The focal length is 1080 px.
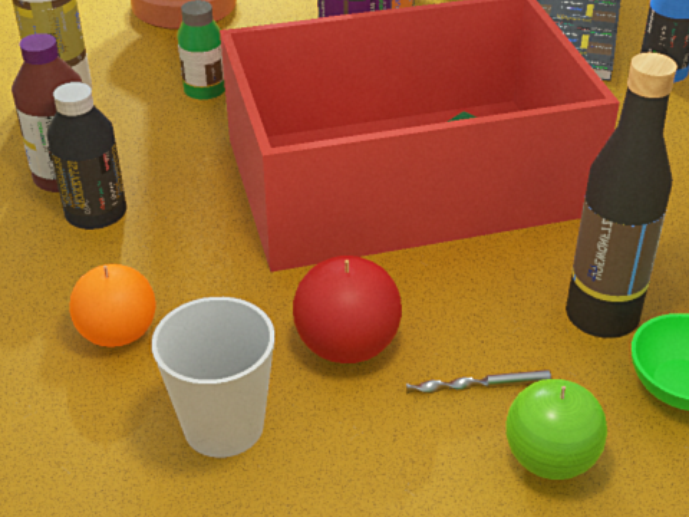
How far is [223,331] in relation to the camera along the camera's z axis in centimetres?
77.2

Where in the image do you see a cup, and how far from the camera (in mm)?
(211, 355), 782 mm

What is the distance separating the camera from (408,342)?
0.850m

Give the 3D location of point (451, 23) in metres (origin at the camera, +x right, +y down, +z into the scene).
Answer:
(0.102, -0.223, 1.027)

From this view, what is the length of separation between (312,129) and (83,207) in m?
0.244

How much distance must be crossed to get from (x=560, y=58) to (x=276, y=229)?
1.010 feet

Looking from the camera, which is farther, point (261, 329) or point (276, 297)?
point (276, 297)

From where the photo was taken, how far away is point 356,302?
0.784 m

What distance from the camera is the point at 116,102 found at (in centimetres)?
111.0

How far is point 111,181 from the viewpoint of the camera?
93.7 centimetres

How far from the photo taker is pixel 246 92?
902 millimetres

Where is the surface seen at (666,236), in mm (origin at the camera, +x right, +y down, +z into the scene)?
(284, -20, 946)

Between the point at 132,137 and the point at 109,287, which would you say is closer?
the point at 109,287

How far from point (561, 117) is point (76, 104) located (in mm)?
396

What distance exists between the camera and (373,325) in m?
0.788

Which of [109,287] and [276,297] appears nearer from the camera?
[109,287]

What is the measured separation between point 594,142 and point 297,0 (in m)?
0.495

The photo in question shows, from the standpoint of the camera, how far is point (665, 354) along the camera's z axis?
0.828 m
